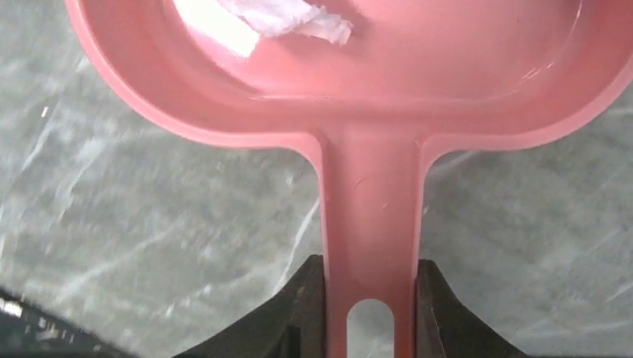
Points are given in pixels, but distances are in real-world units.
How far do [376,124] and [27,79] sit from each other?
0.106 m

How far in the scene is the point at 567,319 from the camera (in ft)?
0.568

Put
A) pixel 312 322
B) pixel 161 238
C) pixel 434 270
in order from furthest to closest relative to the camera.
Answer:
1. pixel 161 238
2. pixel 434 270
3. pixel 312 322

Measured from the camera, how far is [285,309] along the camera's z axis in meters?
0.103

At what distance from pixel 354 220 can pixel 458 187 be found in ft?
0.161

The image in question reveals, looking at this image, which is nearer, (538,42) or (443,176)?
(538,42)

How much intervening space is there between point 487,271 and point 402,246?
0.192 ft

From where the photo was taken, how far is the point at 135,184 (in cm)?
17.1

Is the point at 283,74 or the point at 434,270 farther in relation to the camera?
the point at 283,74

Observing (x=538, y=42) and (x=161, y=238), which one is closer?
(x=538, y=42)

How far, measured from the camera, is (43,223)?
0.177 meters

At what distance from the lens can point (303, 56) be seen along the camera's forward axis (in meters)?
0.148

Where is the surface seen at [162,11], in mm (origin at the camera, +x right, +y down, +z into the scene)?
(-41, -46, 148)

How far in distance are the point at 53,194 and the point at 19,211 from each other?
0.53 inches

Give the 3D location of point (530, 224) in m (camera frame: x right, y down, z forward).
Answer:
(0.073, 0.015, 0.163)

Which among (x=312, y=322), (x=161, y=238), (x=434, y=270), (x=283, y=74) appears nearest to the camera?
(x=312, y=322)

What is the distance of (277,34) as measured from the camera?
0.145 meters

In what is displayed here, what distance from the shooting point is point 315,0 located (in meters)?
0.144

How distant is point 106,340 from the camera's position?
19.0cm

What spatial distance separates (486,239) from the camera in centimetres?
16.6

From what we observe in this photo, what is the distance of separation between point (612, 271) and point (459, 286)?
56mm

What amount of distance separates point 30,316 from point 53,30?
9.9 cm

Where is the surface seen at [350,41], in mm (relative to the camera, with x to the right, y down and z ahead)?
(10, -39, 146)
